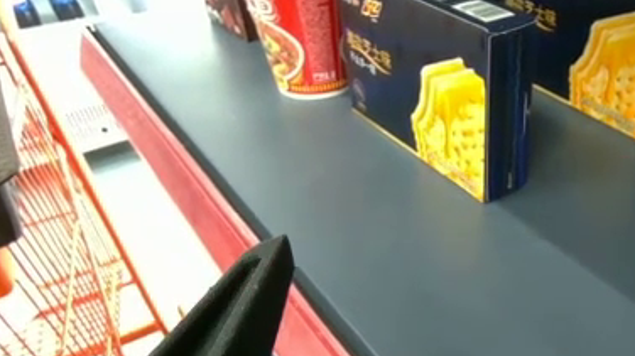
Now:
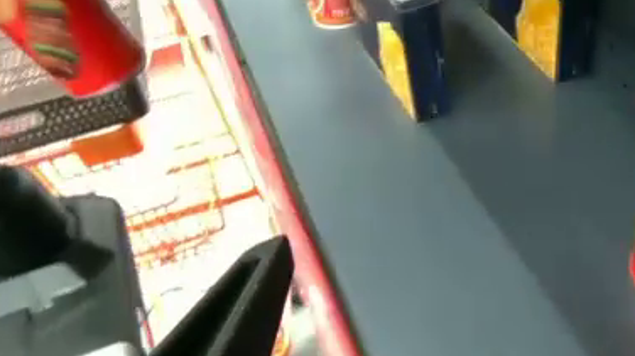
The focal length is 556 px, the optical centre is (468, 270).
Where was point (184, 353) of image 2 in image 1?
on the gripper
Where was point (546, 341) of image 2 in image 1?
out of view
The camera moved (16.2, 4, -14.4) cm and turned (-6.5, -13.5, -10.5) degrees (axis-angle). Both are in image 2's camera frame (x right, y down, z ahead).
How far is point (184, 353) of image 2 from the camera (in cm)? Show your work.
In image 1: it moves with the camera, so can't triangulate
Estimated depth ~ 8.9 cm
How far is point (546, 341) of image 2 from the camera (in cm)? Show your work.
In image 1: out of view, so can't triangulate
Estimated depth ~ 35.9 cm
